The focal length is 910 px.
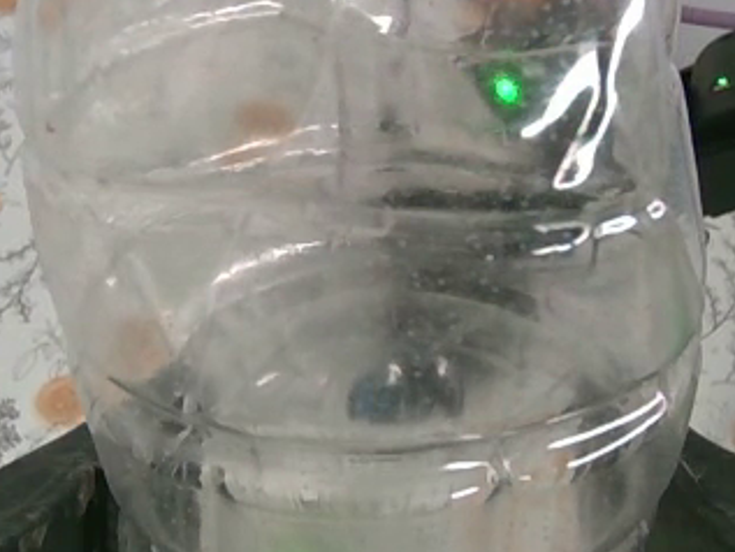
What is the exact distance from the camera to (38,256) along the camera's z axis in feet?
1.78

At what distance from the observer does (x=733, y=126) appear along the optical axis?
38.3 cm

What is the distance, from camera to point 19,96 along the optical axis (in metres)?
0.61

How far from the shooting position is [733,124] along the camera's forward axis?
38.2 cm

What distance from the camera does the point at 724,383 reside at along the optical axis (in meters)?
0.61
